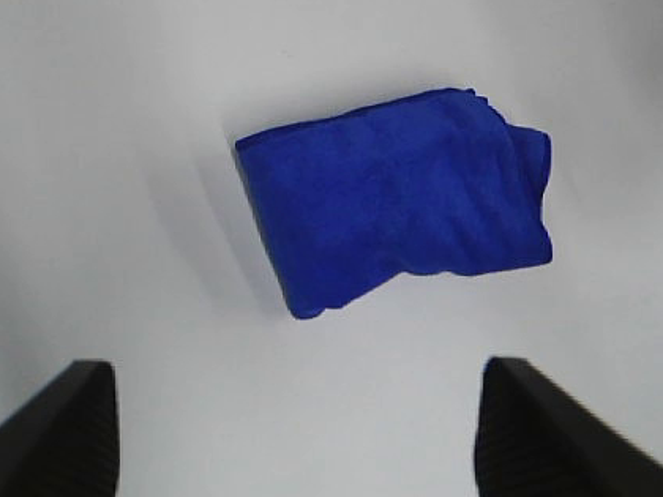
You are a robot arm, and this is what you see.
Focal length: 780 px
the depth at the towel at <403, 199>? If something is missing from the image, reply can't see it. 42.6 cm
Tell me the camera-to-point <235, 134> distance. 45.0 cm
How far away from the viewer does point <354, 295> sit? 43.1 cm
